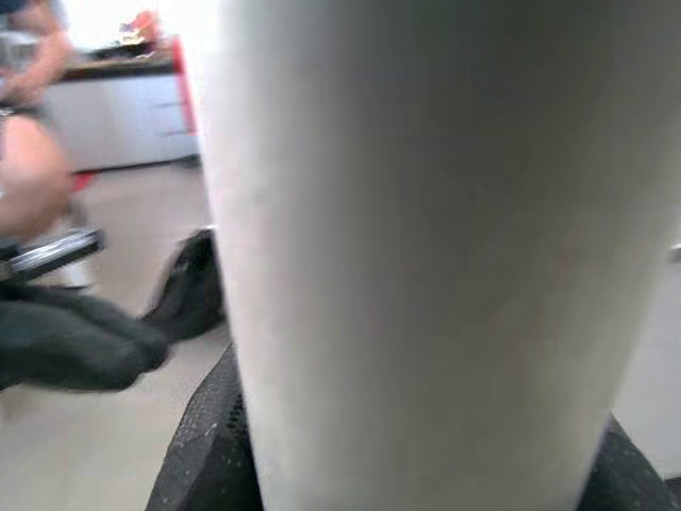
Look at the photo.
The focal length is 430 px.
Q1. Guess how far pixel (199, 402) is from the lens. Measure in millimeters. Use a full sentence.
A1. Seen from the camera, pixel (199, 402) lies at a depth of 68 mm.

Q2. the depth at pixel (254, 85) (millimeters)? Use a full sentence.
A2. In camera coordinates, pixel (254, 85) has a depth of 44 mm.

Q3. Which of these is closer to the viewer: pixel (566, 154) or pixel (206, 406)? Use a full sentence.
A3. Depth-wise, of pixel (566, 154) and pixel (206, 406), the nearer is pixel (566, 154).

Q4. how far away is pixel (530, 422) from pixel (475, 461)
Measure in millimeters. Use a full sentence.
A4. Between pixel (475, 461) and pixel (530, 422), the distance is 9 mm.

